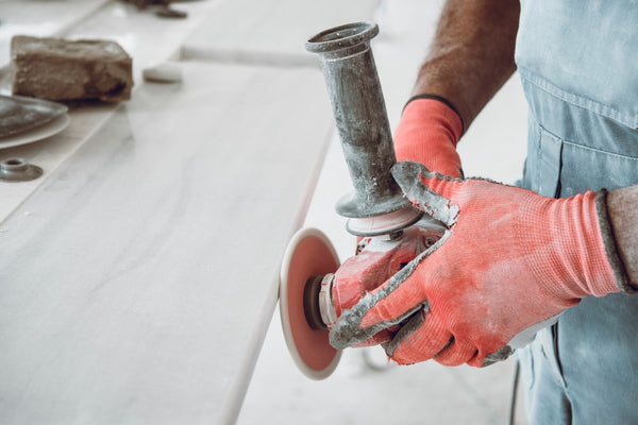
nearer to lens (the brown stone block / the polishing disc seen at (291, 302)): the polishing disc
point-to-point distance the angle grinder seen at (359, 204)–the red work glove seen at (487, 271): 11.6 cm
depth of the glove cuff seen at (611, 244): 64.5 cm
